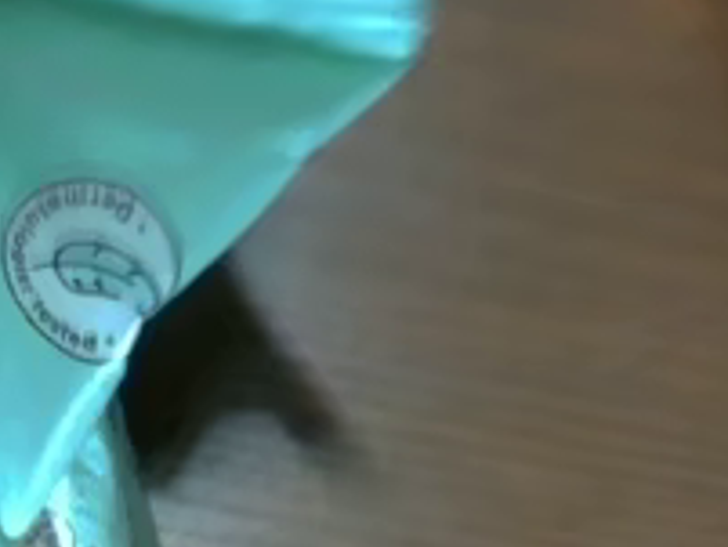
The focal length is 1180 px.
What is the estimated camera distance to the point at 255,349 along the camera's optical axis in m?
0.153

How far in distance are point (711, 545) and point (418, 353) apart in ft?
0.186

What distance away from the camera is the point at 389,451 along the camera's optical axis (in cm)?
16.4

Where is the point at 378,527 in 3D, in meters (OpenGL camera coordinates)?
(0.001, -0.036, -0.172)

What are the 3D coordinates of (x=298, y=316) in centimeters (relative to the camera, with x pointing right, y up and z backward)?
(-0.9, -0.6, -15.1)

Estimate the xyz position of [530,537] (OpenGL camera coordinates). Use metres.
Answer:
(0.023, -0.038, -0.176)

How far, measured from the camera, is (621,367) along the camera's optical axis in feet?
0.527

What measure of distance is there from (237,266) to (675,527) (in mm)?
77

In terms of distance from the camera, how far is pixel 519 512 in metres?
0.173

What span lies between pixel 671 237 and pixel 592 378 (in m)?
0.022

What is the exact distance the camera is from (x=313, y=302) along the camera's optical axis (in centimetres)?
14.9

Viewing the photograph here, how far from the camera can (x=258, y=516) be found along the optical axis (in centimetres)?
16.8

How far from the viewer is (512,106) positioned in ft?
0.454

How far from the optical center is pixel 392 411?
0.160 meters

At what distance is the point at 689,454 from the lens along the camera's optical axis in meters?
0.170

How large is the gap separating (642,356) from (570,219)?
0.024 m
